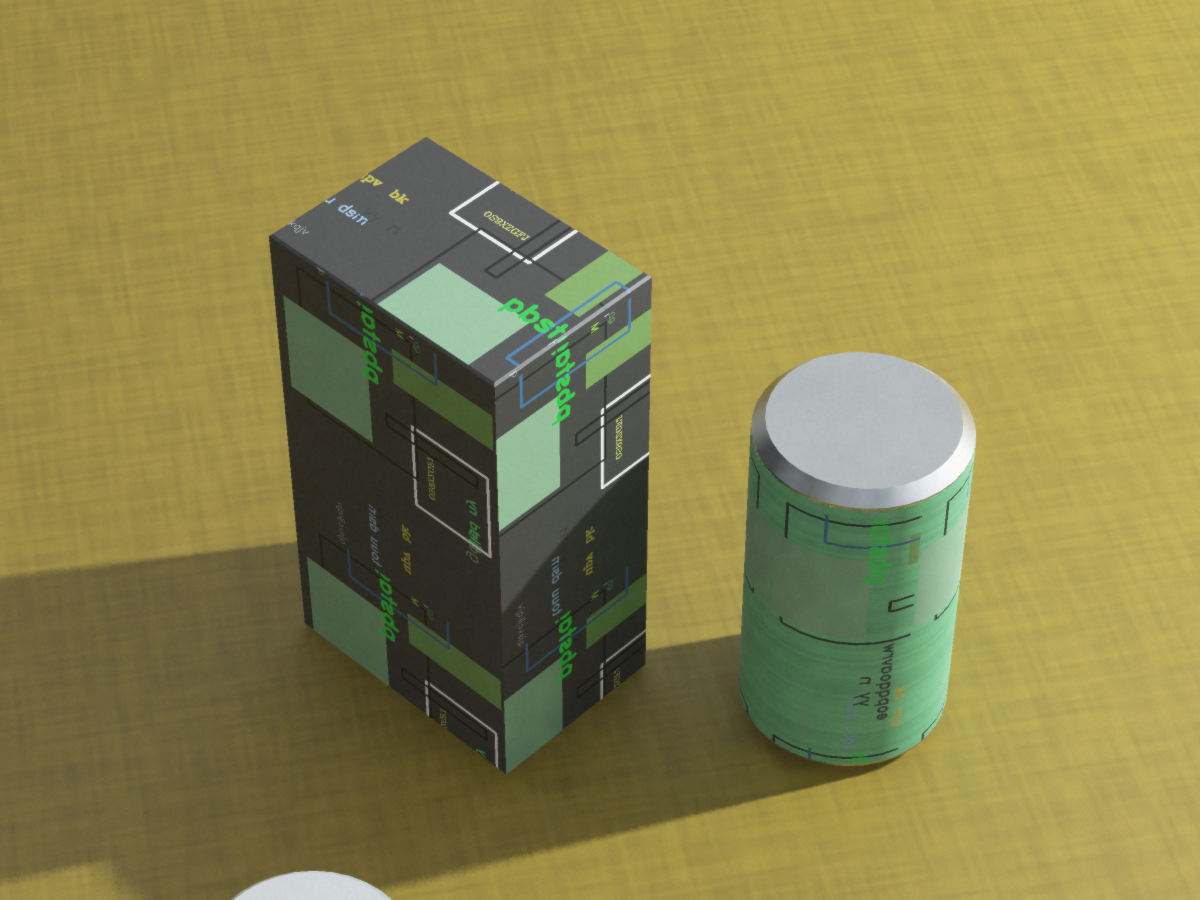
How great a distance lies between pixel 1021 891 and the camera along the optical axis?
968 millimetres

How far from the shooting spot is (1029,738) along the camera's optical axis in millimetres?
1011

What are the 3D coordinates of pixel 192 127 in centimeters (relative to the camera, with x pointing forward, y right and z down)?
(123.1, -15.6, -12.4)

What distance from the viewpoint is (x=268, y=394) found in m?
1.124

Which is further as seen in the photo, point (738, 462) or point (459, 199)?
point (738, 462)

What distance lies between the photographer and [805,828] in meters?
0.985

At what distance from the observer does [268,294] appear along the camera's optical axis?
116.2 cm

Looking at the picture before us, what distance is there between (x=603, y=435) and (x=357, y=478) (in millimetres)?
80

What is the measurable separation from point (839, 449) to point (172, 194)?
1.211 feet

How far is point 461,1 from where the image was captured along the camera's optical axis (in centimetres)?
128.9

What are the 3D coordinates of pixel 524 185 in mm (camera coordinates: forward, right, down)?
(1206, -28, -100)

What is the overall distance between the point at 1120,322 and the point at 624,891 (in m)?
0.313

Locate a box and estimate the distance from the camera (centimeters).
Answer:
(467, 446), 91.1 centimeters

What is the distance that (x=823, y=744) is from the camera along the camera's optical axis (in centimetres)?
99.2

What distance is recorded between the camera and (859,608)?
3.108 feet

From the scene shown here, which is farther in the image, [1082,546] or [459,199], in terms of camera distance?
[1082,546]

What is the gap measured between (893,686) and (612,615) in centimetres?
9.1

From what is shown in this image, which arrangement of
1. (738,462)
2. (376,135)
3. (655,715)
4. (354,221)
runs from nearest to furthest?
(354,221), (655,715), (738,462), (376,135)
